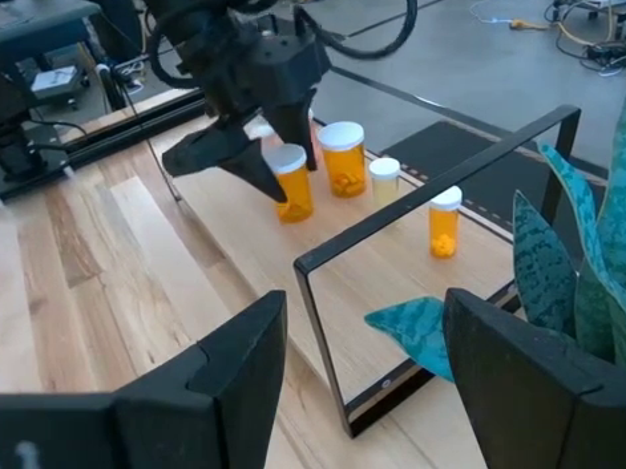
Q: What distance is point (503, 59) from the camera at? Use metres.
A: roughly 2.787 m
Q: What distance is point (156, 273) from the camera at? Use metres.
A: roughly 0.483 m
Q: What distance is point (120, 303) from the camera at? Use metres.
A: roughly 0.457 m
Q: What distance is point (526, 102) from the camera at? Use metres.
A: roughly 2.316 m
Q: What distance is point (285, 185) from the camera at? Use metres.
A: roughly 0.403 m
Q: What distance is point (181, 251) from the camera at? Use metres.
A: roughly 0.503 m
